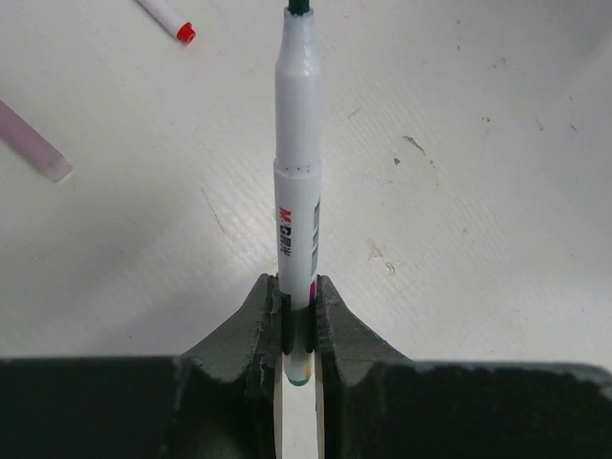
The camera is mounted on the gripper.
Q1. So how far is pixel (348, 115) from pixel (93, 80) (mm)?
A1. about 127 mm

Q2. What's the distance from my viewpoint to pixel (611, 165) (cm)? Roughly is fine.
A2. about 29 cm

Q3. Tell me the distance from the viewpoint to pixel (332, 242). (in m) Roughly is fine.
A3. about 0.22 m

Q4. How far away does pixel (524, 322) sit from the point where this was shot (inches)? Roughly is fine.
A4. about 10 in

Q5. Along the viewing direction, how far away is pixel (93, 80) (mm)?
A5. about 190 mm

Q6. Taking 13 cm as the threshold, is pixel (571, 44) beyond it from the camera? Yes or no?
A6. yes

